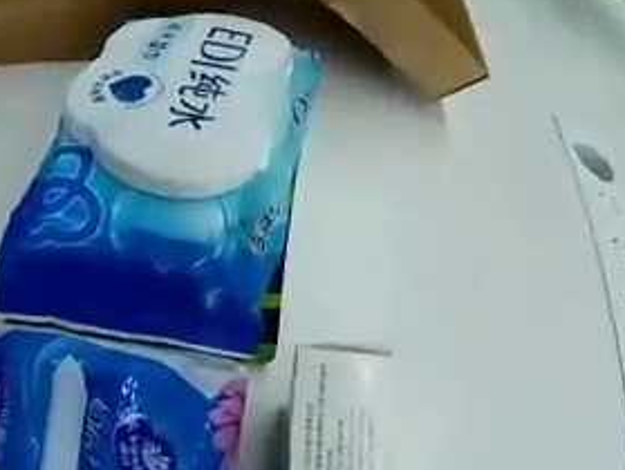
**So which is further, point (x=328, y=323) or point (x=146, y=372)?**
point (x=328, y=323)

**Tell me if point (x=204, y=399) is beyond 3 inches from the camera.**
yep

**Along the viewing direction, how far away is point (x=140, y=77)? (in inches) Just the number.**
6.0

**How far does the camera sit from point (x=316, y=133)? (in inches) Just the number.**
10.1

**From this vantage point, how far off is point (x=299, y=280)? (in inches) Just the number.**
8.0

**Guess how far point (x=435, y=79) is from the lens. (in inches) Just the number.**
10.5

**Distance between point (x=146, y=372) and point (x=316, y=133) please
(in inches) Just the number.**
6.9

